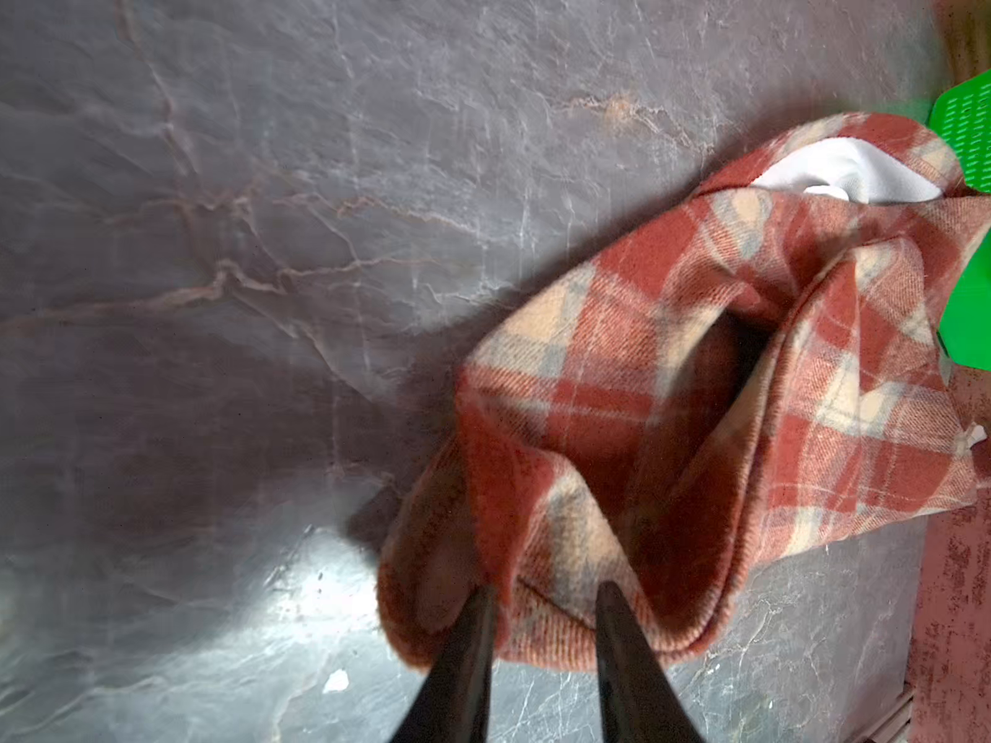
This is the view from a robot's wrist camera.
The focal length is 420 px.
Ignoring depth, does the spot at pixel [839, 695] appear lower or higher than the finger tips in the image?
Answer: The spot at pixel [839, 695] is lower in the image.
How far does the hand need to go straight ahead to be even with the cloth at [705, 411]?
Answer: Around 0.113 m forward.
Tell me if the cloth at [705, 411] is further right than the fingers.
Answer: Yep.
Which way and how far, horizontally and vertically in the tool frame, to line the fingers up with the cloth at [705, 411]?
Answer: You'd move 0.081 m right and 0.022 m down.
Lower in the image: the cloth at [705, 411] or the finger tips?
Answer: The finger tips are lower in the image.
